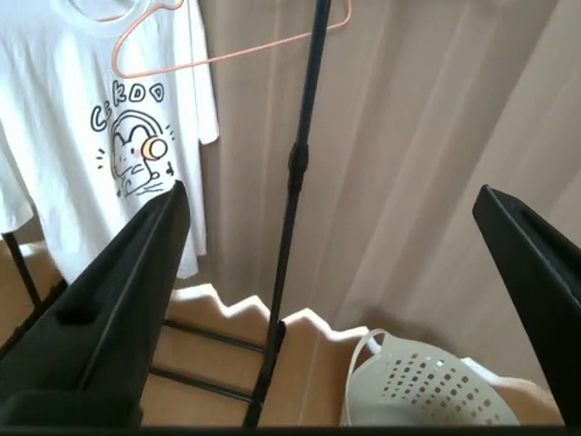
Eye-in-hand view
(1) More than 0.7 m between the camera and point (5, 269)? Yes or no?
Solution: Yes.
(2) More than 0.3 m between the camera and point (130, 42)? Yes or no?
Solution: Yes.
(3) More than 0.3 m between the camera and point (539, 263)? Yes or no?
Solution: No.
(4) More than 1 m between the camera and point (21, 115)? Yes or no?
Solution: No.
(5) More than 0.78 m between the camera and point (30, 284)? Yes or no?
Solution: Yes.
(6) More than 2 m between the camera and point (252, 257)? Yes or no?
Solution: No.
